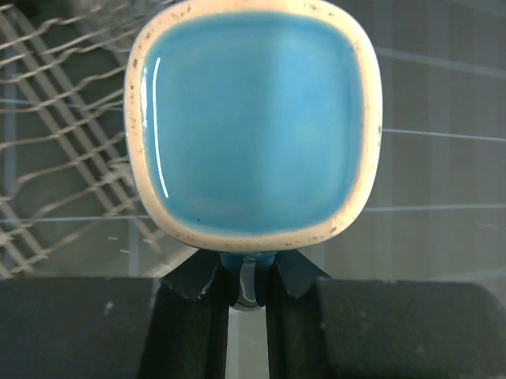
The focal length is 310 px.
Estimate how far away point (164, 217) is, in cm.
7.9
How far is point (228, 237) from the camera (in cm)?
8.0
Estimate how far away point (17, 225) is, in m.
0.271
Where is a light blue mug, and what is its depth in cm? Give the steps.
Pixel: (254, 95)
Opposite edges: (126, 126), (381, 126)
Size in pixels = 381 - 126 = 255 px
Actual size ≈ 6.3 cm
Depth = focal length × actual size / size in pixels = 310 × 6.3 / 255 = 7.7 cm
